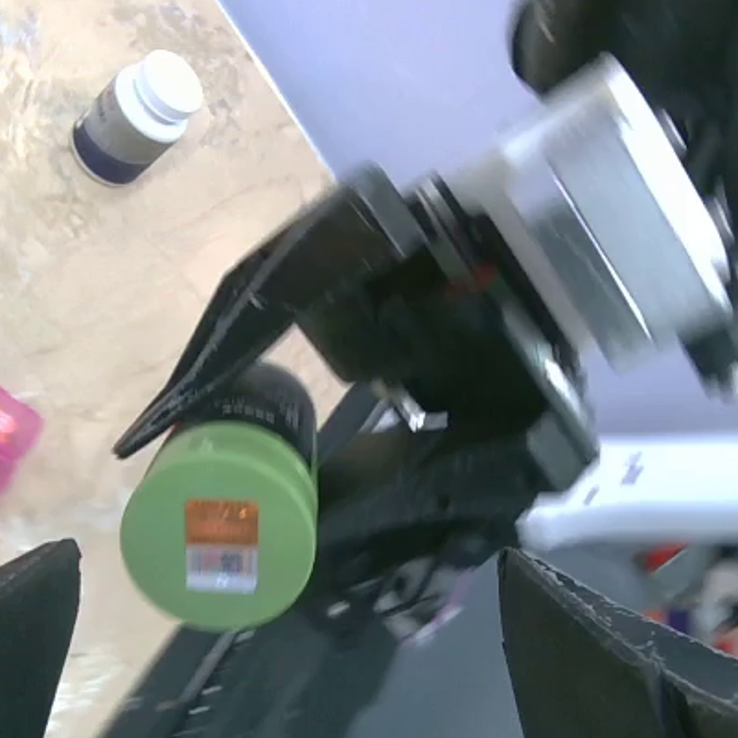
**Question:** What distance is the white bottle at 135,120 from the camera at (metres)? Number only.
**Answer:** 0.425

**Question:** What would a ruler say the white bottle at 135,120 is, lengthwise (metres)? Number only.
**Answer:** 0.095

